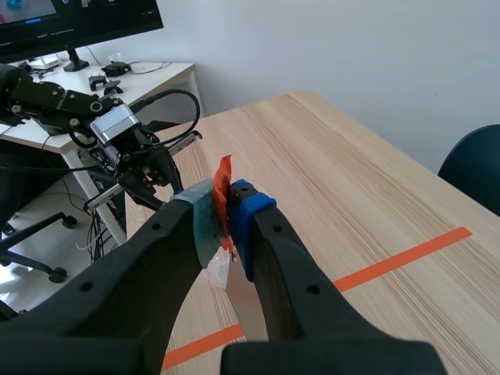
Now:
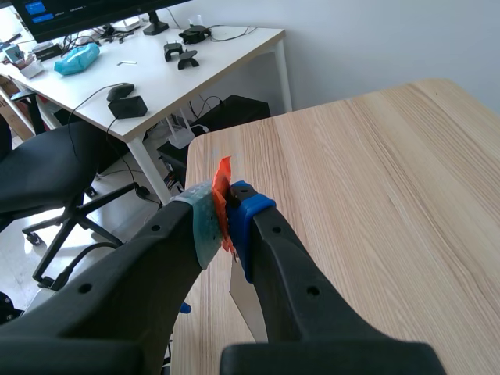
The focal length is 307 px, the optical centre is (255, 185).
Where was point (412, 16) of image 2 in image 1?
[285, 51]
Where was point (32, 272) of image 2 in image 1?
out of view
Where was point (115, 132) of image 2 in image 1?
[51, 146]
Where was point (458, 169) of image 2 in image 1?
[314, 139]
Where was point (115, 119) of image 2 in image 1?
[49, 136]
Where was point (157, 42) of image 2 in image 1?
[78, 77]
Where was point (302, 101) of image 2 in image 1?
hidden
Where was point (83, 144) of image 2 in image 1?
[6, 172]
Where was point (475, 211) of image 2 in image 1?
[322, 159]
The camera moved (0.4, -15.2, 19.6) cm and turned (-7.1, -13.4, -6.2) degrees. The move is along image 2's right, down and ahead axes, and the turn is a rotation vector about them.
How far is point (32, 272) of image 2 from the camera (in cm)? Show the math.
Match in image 1: out of view, so can't triangulate
Depth ≈ 151.6 cm
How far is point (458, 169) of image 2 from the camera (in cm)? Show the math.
Match in image 1: (314, 139)
Lens distortion: small
Without the rotation = (314, 139) rotated by (7.1, 13.4, 6.2) degrees = (404, 105)
Disparity in y = 105 - 169 = -64 px
Pixels from centre = 105 - 185 = -80 px
Depth = (focal length * move down - pixels from centre * move ahead) / disparity = (307 * (-15.2) - (-80) * 19.6) / (-64) = (-4666.4 - (-1568)) / (-64) = -3098.4 / (-64) = 48.4 cm
